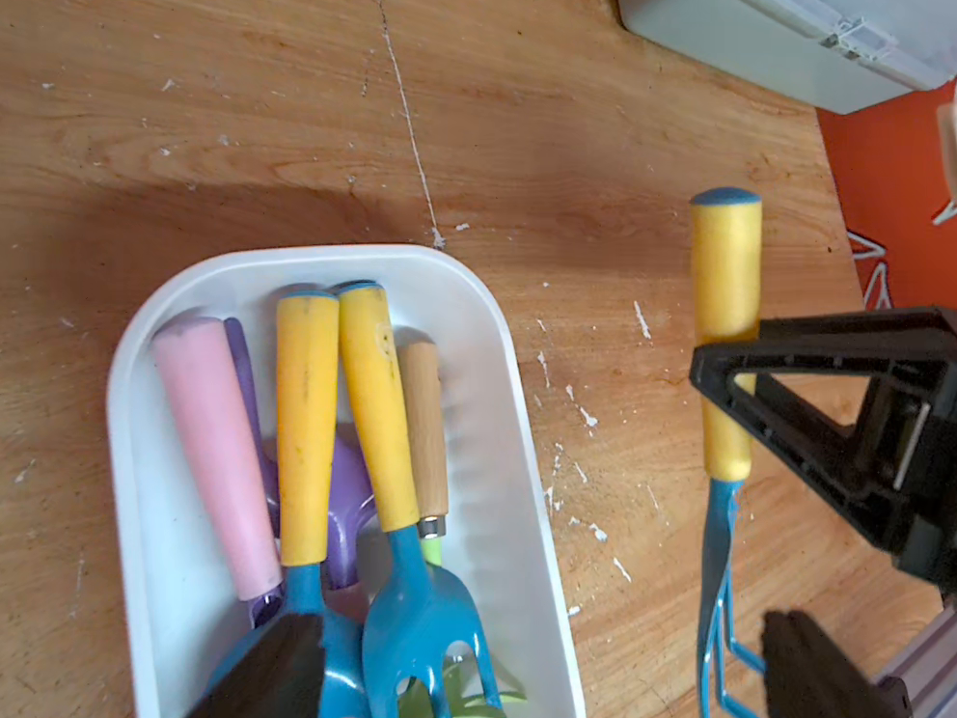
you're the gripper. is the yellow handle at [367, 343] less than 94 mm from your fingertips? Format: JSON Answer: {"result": false}
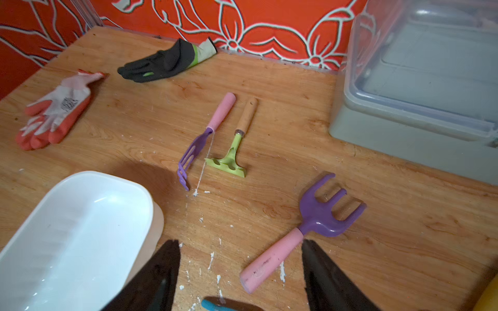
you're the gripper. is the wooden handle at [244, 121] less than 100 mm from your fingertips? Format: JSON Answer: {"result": false}
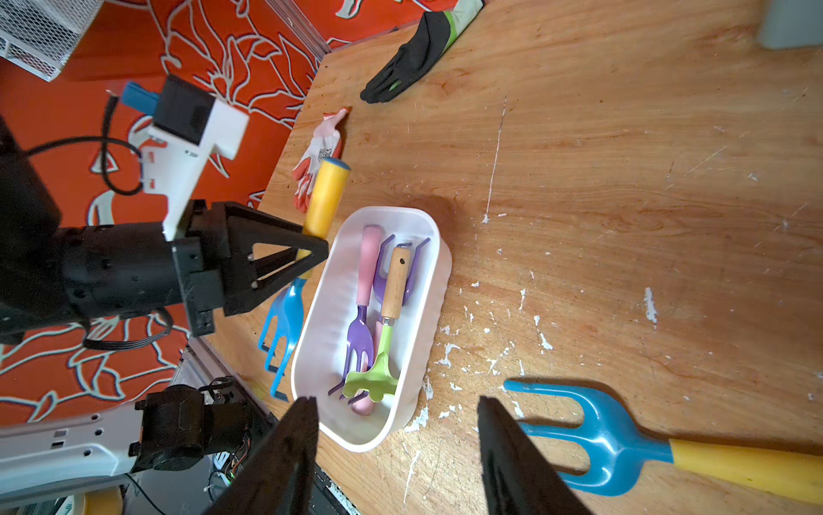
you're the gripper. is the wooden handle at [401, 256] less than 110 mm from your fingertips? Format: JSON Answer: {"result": false}
